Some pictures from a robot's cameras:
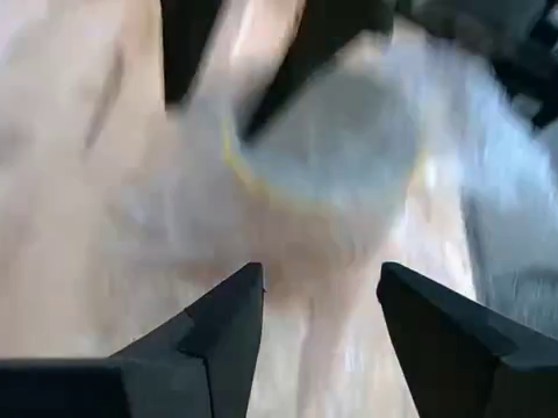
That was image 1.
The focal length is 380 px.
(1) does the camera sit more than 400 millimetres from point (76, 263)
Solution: No
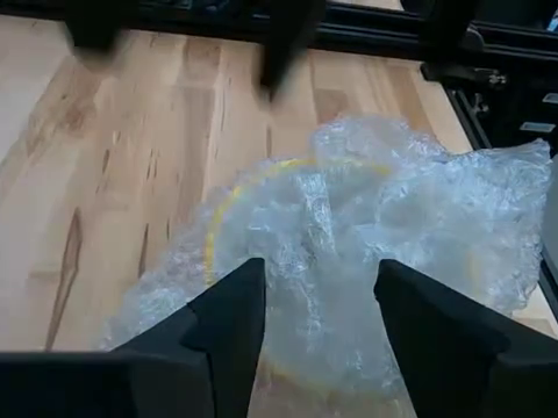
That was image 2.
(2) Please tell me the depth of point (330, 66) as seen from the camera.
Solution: Approx. 385 millimetres
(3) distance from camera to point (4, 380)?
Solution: Approx. 34 millimetres
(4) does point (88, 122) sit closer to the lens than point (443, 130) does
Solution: Yes
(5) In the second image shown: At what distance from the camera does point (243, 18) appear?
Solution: Approx. 384 millimetres
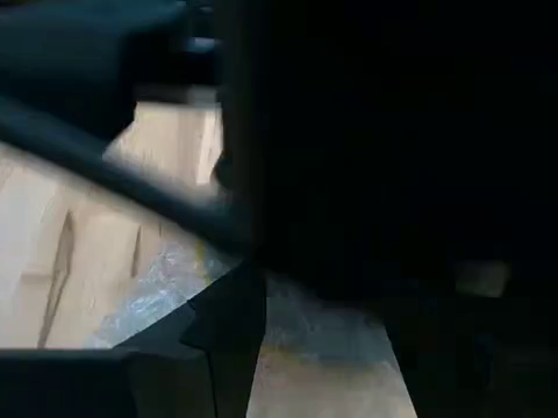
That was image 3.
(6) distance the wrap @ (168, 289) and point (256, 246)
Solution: Approx. 137 millimetres
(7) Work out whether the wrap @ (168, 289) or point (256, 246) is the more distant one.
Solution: The wrap @ (168, 289)
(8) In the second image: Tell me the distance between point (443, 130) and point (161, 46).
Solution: Approx. 279 millimetres
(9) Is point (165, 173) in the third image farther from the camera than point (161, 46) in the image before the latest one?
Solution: No
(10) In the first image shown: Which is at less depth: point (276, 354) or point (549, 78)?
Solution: Point (276, 354)
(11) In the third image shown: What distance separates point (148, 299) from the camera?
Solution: Approx. 209 millimetres
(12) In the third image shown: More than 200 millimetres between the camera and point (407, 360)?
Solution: No
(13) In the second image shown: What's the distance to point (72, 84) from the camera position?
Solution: Approx. 316 millimetres
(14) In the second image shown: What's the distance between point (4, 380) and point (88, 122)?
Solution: Approx. 293 millimetres
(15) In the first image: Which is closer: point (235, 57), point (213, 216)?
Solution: Point (213, 216)
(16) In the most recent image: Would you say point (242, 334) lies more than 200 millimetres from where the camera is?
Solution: No
